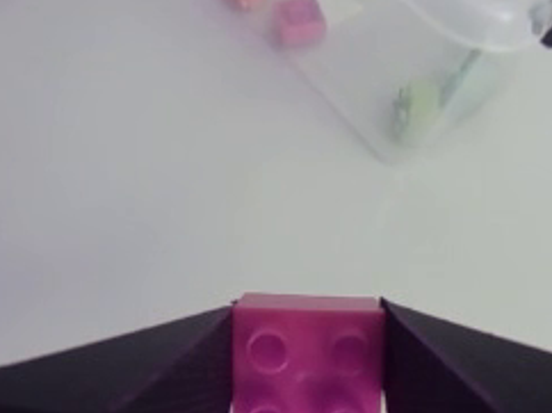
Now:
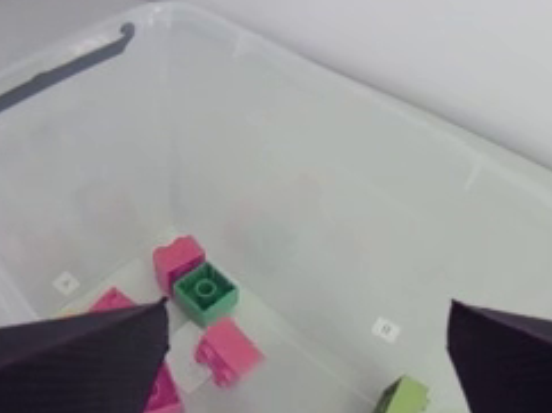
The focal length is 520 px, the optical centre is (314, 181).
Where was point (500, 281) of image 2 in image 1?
out of view
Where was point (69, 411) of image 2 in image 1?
on the gripper
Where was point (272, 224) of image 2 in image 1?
out of view
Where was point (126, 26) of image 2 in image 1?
out of view
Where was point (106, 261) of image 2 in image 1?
out of view
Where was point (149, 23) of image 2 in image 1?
out of view
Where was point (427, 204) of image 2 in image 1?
out of view
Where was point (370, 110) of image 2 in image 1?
out of view
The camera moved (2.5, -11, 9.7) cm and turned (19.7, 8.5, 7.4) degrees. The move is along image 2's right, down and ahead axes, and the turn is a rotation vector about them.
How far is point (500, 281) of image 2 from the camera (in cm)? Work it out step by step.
Same point in image 1: out of view, so can't triangulate
Depth by eye ≈ 22.7 cm
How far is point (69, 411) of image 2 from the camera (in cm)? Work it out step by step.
Same point in image 1: it moves with the camera, so can't triangulate
Depth by eye ≈ 7.0 cm
